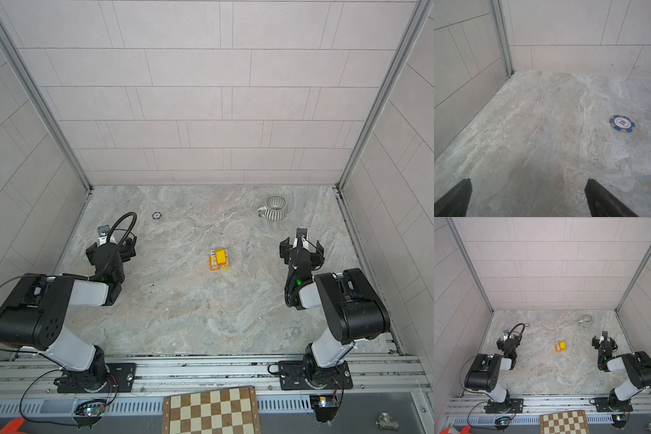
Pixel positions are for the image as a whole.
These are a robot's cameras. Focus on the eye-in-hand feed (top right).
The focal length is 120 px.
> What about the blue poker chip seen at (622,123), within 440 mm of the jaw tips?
yep
